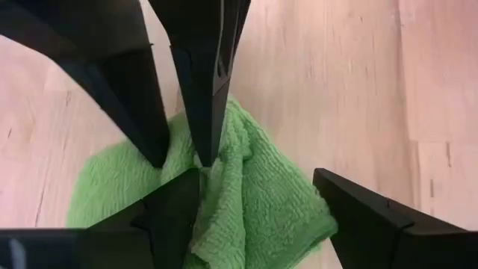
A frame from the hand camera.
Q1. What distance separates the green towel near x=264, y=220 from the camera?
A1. 3.9 inches

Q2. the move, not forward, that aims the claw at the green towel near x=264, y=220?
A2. Right 0.0 inches, down 0.4 inches

